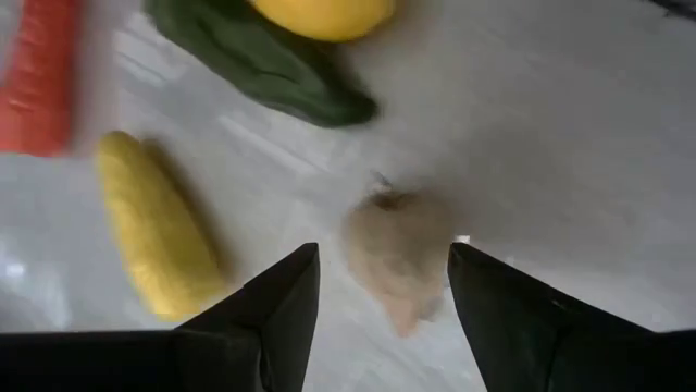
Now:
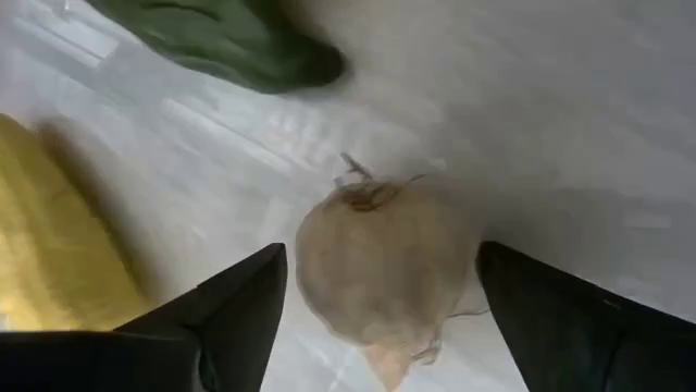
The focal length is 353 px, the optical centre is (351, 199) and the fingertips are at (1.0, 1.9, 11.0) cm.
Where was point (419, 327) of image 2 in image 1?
[424, 285]
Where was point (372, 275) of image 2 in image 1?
[394, 254]
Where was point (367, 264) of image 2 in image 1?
[390, 246]
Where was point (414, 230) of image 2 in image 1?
[424, 225]
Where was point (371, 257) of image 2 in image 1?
[393, 240]
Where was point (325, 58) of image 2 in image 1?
[366, 107]
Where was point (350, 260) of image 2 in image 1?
[379, 244]
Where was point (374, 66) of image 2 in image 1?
[399, 109]
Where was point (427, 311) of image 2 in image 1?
[430, 275]
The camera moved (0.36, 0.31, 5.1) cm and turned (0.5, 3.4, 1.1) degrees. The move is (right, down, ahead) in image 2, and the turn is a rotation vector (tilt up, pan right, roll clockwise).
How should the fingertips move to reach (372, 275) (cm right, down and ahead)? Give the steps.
Same point in image 1: (394, 254)
Lens distortion: small
Corrected for the turn = (394, 254) rotated by (-0.5, -3.4, -1.1) degrees = (374, 256)
Shift in y = 256 - 275 = -19 px
Pixels from centre = 256 - 199 = 57 px
Depth = (focal length * move down - pixels from centre * move ahead) / shift = (353 * 0.31 - 57 * 5.1) / (-19) = (109.43 - 290.7) / (-19) = -181.27 / (-19) = 9.5 cm
Right of the camera = (x - centre x) * depth / focal length = (372 - 351) * 9.5 / 353 = 0.6 cm
Down from the camera = (y - centre y) * depth / focal length = (275 - 199) * 9.5 / 353 = 2.0 cm
Offset = (right, down, depth) - fingertips = (0.6, 2.0, 9.5) - (1.0, 1.9, 11.0) = (-0.4, 0.1, -1.5) cm
Would the fingertips close on that exact spot? yes
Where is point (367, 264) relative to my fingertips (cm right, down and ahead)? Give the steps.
Same point in image 1: (390, 246)
Lens distortion: small, but the shift is too small to rely on once the turn is undone
Depth by eye: about 10.6 cm
Right of the camera = (x - centre x) * depth / focal length = (367 - 351) * 10.6 / 353 = 0.5 cm
Down from the camera = (y - centre y) * depth / focal length = (264 - 199) * 10.6 / 353 = 2.0 cm
Offset = (right, down, depth) - fingertips = (0.5, 2.0, 10.6) - (1.0, 1.9, 11.0) = (-0.5, 0.1, -0.4) cm
Would the fingertips close on that exact spot? yes
